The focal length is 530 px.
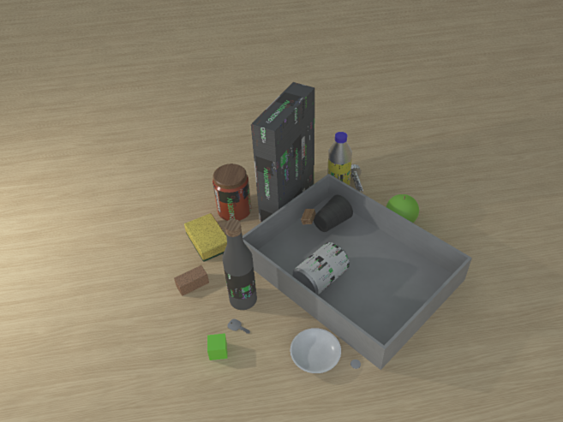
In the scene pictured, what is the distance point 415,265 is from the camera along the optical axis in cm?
120.0

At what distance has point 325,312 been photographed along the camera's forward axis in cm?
106.4

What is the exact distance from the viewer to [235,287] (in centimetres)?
107.9

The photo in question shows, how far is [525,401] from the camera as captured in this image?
3.183 ft

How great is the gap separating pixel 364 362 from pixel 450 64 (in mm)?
1195

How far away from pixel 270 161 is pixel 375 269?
338 millimetres

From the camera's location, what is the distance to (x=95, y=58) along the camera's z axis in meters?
1.94

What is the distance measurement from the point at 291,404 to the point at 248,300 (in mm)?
233

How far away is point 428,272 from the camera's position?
3.886 ft

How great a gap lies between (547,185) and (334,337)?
0.74 metres

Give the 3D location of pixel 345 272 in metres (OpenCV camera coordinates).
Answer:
(0.144, 0.138, 1.193)

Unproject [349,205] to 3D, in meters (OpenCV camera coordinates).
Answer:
(0.161, -0.014, 1.265)

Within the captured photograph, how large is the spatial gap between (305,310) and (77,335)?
0.47 m

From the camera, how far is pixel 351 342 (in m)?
1.05

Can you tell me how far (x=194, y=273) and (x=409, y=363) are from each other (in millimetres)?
484

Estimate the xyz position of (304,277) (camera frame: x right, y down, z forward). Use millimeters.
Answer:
(49, 139, 1111)

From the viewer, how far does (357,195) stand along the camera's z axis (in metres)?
1.28

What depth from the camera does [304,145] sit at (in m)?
1.27
